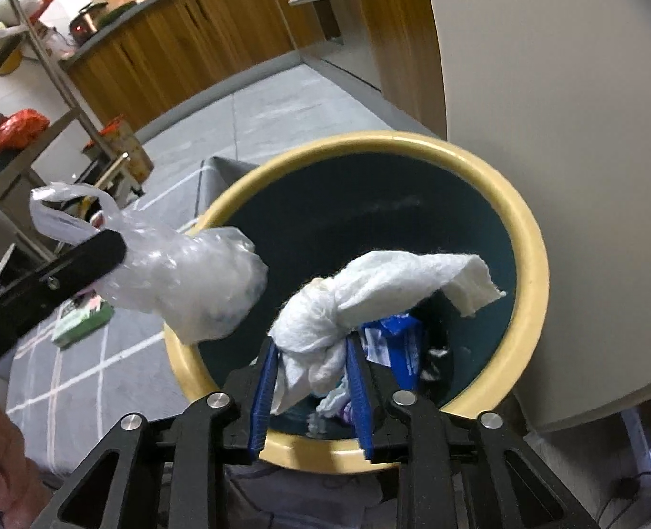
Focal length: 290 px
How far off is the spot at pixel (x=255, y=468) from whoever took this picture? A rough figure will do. Depth: 16 cm.
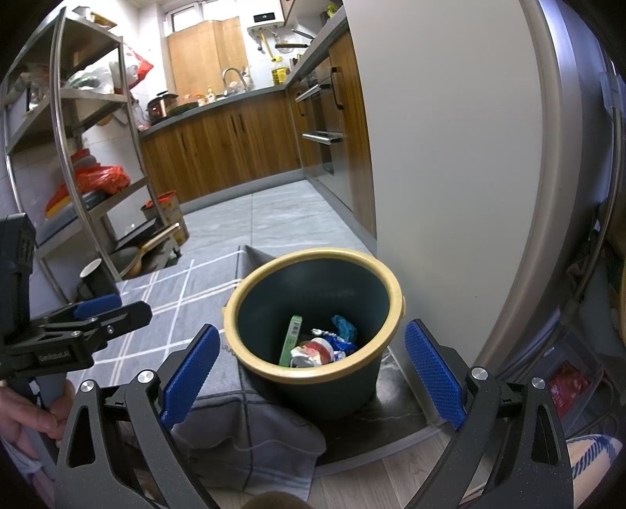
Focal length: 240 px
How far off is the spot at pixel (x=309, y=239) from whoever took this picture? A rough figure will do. Depth: 103 cm.
